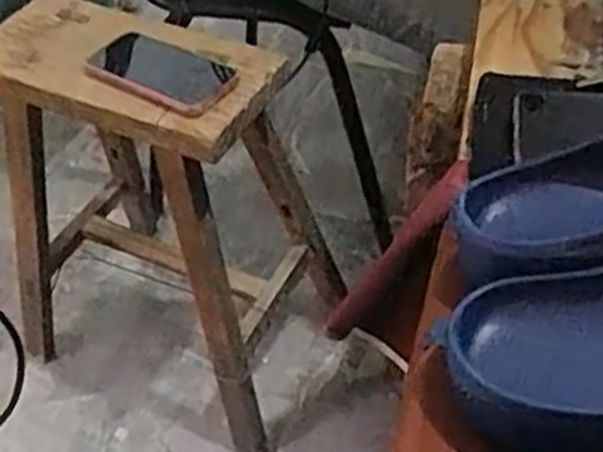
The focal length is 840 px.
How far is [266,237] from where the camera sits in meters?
1.487

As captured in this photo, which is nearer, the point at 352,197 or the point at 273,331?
the point at 273,331

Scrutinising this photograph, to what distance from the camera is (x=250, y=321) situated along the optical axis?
1.108 meters

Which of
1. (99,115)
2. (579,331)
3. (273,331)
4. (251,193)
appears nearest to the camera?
(579,331)

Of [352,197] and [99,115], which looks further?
[352,197]

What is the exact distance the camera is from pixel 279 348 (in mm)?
1286

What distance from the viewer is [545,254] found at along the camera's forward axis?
434 mm

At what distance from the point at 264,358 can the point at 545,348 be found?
887 millimetres

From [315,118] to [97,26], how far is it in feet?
2.668

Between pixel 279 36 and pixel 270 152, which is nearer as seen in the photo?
pixel 270 152

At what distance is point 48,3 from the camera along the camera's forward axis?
1.030 metres

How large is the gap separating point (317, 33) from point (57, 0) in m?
0.340

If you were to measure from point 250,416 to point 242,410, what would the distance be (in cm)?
1.3

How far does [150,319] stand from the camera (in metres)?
1.339

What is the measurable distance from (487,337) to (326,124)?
4.504ft

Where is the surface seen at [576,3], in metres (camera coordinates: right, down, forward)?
(0.222, -0.180, 0.683)

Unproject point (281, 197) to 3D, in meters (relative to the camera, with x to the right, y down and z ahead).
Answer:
(-0.027, -0.037, 1.102)

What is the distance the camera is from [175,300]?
4.440 ft

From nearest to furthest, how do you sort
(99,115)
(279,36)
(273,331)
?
(99,115)
(279,36)
(273,331)

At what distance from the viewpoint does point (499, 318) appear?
1.416ft

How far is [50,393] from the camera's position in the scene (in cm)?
121.8

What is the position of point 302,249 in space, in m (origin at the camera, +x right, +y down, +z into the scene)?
(0.001, 0.033, 1.161)

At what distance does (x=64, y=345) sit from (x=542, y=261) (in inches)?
39.74
